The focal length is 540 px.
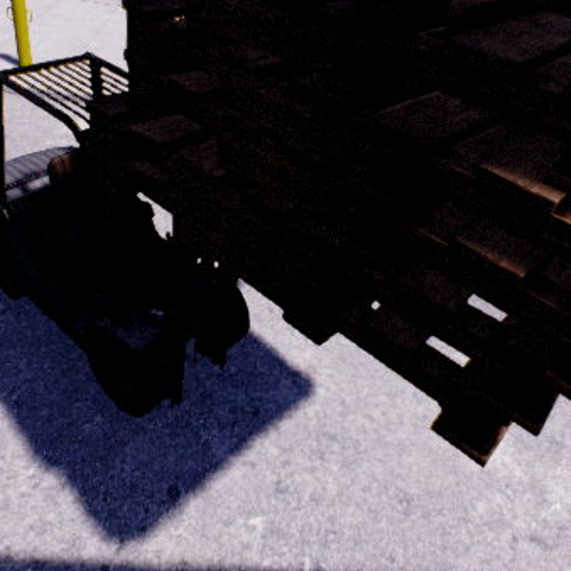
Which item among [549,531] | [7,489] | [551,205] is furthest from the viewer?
[549,531]

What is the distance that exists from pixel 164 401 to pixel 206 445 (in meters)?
0.53

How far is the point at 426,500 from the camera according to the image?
438cm

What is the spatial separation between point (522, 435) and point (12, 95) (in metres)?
8.24

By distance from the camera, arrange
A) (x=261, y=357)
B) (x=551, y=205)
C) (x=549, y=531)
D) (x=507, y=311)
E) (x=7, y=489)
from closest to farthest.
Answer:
(x=551, y=205) → (x=507, y=311) → (x=7, y=489) → (x=549, y=531) → (x=261, y=357)

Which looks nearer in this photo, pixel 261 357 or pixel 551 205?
pixel 551 205

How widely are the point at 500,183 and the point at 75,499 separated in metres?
3.77

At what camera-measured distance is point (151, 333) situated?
4027 millimetres

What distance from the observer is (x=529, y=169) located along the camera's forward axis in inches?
47.2

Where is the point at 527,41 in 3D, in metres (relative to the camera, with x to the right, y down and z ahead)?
(0.57, -0.58, 1.22)

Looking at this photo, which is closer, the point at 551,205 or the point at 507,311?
the point at 551,205

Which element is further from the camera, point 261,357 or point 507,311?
point 261,357

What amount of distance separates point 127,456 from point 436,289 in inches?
133

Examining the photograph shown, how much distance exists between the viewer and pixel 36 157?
15.6 ft

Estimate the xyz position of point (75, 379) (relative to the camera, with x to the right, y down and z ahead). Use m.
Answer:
(-1.77, 0.75, 4.61)

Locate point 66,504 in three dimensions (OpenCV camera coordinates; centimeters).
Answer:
(-151, 147, 390)

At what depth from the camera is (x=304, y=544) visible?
3.99 metres

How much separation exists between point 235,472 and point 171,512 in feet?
1.78

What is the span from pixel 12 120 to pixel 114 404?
5172mm

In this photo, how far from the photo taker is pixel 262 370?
5.00m

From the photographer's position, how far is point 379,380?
5150mm

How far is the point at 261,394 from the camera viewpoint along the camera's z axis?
4.82 m

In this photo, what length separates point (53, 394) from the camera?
176 inches
